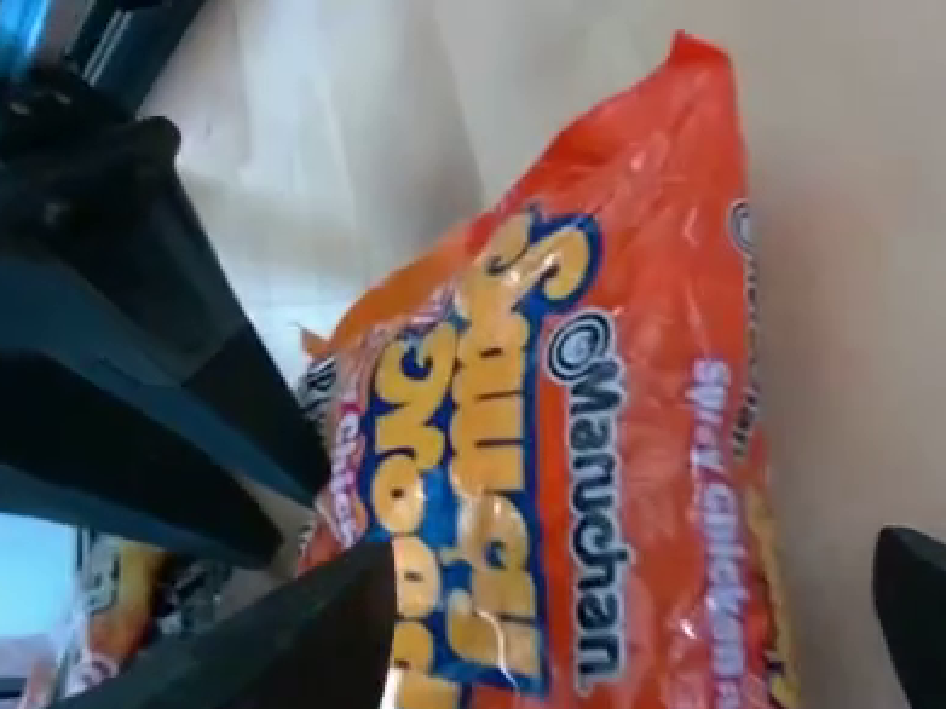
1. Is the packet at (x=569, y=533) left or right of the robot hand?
Left.
